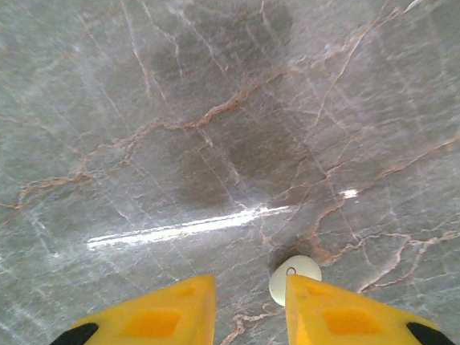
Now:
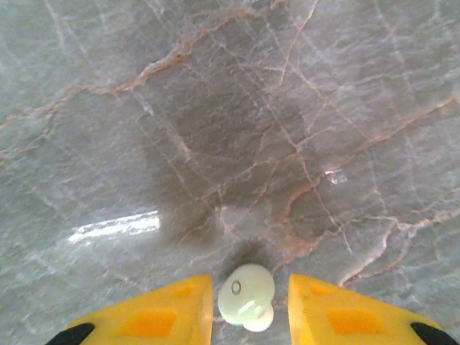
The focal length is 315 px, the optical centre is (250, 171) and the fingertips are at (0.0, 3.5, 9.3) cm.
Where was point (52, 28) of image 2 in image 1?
[142, 80]
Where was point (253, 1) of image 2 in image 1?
[297, 61]
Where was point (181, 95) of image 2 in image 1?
[235, 131]
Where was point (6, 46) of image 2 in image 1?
[105, 93]
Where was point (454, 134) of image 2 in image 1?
[459, 166]
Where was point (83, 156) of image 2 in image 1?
[153, 177]
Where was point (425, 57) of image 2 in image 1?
[434, 105]
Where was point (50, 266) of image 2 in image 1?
[116, 266]
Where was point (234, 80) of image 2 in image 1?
[278, 121]
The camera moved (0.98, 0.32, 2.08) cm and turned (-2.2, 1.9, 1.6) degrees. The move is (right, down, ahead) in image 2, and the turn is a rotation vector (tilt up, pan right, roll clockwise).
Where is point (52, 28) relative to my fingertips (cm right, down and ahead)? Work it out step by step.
Match in image 1: (142, 80)
Lens distortion: small
Corrected for the turn = (142, 80) rotated by (2.2, -1.9, -1.6) degrees = (126, 69)
Disparity in x = 126 - 52 = 74 px
Pixels from centre = 126 - 250 = -124 px
Depth = (focal length * move right - pixels from centre * move ahead) / disparity = (315 * 0.98 - (-124) * 2.08) / 74 = (308.7 - (-257.92)) / 74 = 566.62 / 74 = 7.7 cm
Right of the camera = (x - centre x) * depth / focal length = (52 - 250) * 7.7 / 315 = -4.8 cm
Down from the camera = (y - centre y) * depth / focal length = (28 - 171) * 7.7 / 315 = -3.5 cm
From the fingertips = (right, down, depth) - fingertips = (-4.8, -3.5, 7.7) - (0.0, 3.5, 9.3) = (-4.8, -7.0, -1.6) cm
Between the fingers? no
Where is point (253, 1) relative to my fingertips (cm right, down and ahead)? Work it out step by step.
Match in image 1: (297, 61)
Lens distortion: small
Corrected for the turn = (297, 61) rotated by (2.2, -1.9, -1.6) degrees = (284, 47)
Disparity in y = 47 - 1 = 46 px
Pixels from centre = 47 - 171 = -124 px
Depth = (focal length * move down - pixels from centre * move ahead) / disparity = (315 * 0.32 - (-124) * 2.08) / 46 = (100.8 - (-257.92)) / 46 = 358.72 / 46 = 7.8 cm
Right of the camera = (x - centre x) * depth / focal length = (253 - 250) * 7.8 / 315 = 0.1 cm
Down from the camera = (y - centre y) * depth / focal length = (1 - 171) * 7.8 / 315 = -4.2 cm
From the fingertips = (right, down, depth) - fingertips = (0.1, -4.2, 7.8) - (0.0, 3.5, 9.3) = (0.1, -7.7, -1.5) cm
Between the fingers? no
